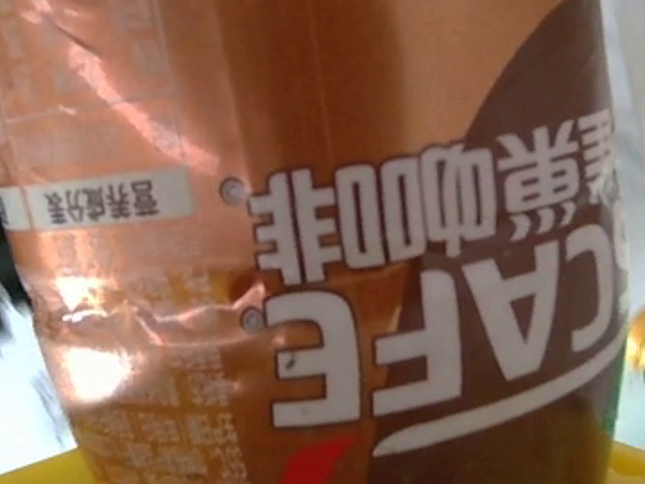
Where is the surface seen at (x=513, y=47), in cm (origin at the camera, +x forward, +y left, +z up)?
(5.1, -1.4, 1.4)

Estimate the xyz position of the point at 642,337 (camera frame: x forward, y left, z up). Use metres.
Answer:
(0.320, -0.148, -0.044)

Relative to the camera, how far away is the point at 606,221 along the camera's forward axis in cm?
6.0

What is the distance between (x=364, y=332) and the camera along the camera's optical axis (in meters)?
0.05

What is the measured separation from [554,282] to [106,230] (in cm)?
3.5

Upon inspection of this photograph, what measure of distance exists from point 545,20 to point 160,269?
34 mm

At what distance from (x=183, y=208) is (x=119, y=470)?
0.99 inches

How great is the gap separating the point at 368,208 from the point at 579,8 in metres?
0.02

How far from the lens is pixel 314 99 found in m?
0.05

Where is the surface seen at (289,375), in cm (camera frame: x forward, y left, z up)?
(5.3, 0.2, -1.0)

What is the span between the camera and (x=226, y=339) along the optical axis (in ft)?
0.17

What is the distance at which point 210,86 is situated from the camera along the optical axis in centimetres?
4.9

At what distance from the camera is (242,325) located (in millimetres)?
53

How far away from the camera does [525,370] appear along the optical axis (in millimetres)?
56

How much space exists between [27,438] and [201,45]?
51.1cm

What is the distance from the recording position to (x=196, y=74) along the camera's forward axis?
0.162 ft

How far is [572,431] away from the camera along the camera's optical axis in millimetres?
60
